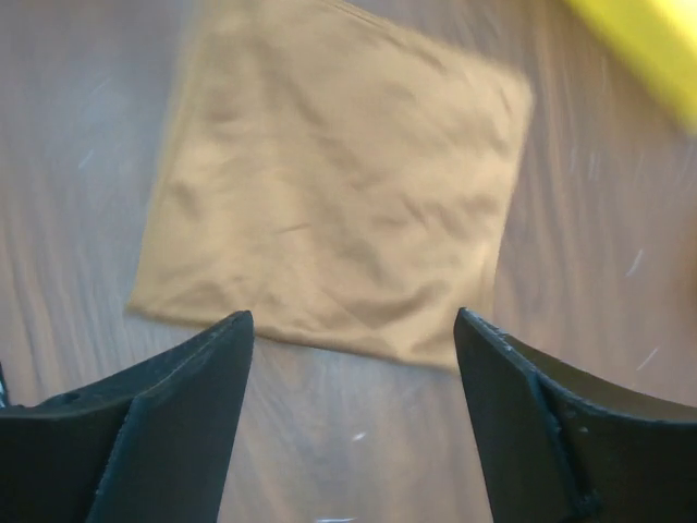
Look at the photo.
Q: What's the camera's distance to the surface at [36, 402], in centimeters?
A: about 25.6 cm
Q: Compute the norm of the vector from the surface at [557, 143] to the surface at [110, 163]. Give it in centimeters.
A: about 33.6 cm
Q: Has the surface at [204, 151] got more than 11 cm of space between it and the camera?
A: yep
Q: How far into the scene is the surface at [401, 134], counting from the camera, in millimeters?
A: about 319 mm
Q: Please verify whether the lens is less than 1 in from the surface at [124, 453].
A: nope
